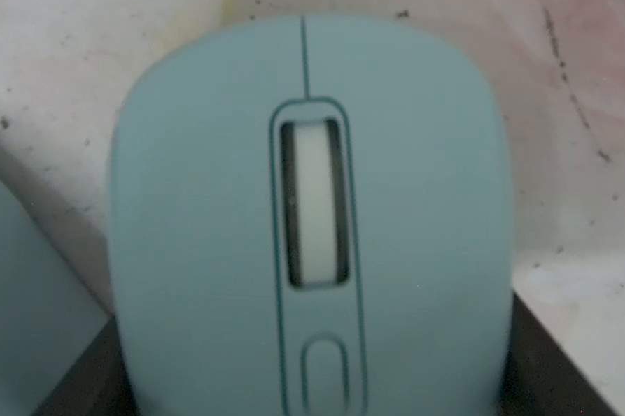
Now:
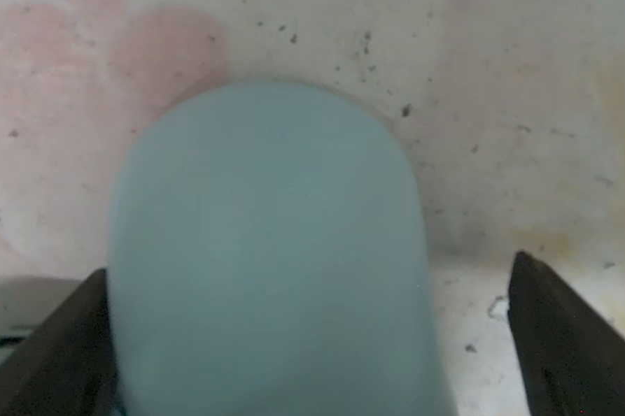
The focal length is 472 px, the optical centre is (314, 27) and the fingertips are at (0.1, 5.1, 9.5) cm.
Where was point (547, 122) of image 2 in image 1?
[143, 100]
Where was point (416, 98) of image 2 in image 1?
[7, 109]
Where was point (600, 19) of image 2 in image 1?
out of view
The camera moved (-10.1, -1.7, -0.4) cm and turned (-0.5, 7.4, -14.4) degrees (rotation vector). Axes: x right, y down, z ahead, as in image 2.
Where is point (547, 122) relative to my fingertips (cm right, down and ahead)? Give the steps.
Match in image 1: (143, 100)
Lens distortion: small
Without the rotation = (143, 100) rotated by (0.5, -7.4, 14.4) degrees = (58, 45)
Shift in x = 58 - 547 = -489 px
Pixels from centre = 58 - 314 = -256 px
Depth = (focal length * move right - pixels from centre * move ahead) / shift = (472 * (-10.1) - (-256) * (-0.4)) / (-489) = (-4767.2 - 102.4) / (-489) = -4869.6 / (-489) = 10.0 cm
Right of the camera = (x - centre x) * depth / focal length = (547 - 314) * 10.0 / 472 = 4.9 cm
Down from the camera = (y - centre y) * depth / focal length = (122 - 27) * 10.0 / 472 = 2.0 cm
Offset = (right, down, depth) - fingertips = (4.9, 2.0, 10.0) - (0.1, 5.1, 9.5) = (4.8, -3.1, 0.5) cm
Would closing now pinch that exact spot? no
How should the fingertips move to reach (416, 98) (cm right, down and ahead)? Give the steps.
Match in image 1: (7, 109)
Lens distortion: small
Without the rotation = (7, 109) rotated by (0.5, -7.4, 14.4) degrees = (-99, 18)
Shift in x = -99 - 416 = -515 px
Pixels from centre = -99 - 314 = -413 px
Depth = (focal length * move right - pixels from centre * move ahead) / shift = (472 * (-10.1) - (-413) * (-0.4)) / (-515) = (-4767.2 - 165.2) / (-515) = -4932.4 / (-515) = 9.6 cm
Right of the camera = (x - centre x) * depth / focal length = (416 - 314) * 9.6 / 472 = 2.1 cm
Down from the camera = (y - centre y) * depth / focal length = (98 - 27) * 9.6 / 472 = 1.4 cm
Offset = (right, down, depth) - fingertips = (2.1, 1.4, 9.6) - (0.1, 5.1, 9.5) = (2.0, -3.7, 0.1) cm
Would closing now pinch that exact spot? no
